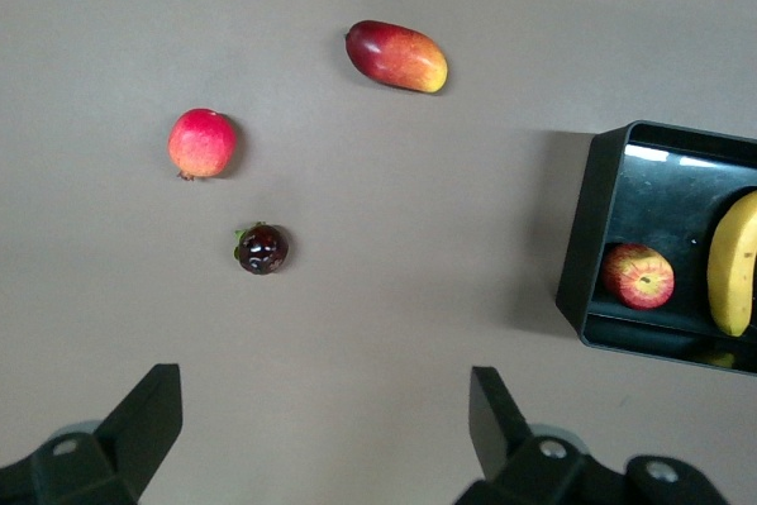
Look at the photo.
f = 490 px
Which way should you move, and how far in each direction, so you point directly at the pinkish-red round fruit at (201, 143)? -> Roughly 0.162 meters left and 0.099 meters up.
I need to line up with the elongated red-yellow fruit at (396, 56). How far sideways? -> Around 0.054 meters right.
How much more forward travel do the fingers need to be level with the pinkish-red round fruit at (201, 143)? -> About 0.392 meters.
Can you tell me the distance from the gripper's fingers to the dark round fruit at (261, 249)? -> Estimated at 0.423 meters.
how far forward must the claw go to be level with the elongated red-yellow fruit at (396, 56) -> 0.390 meters from the fingertips.
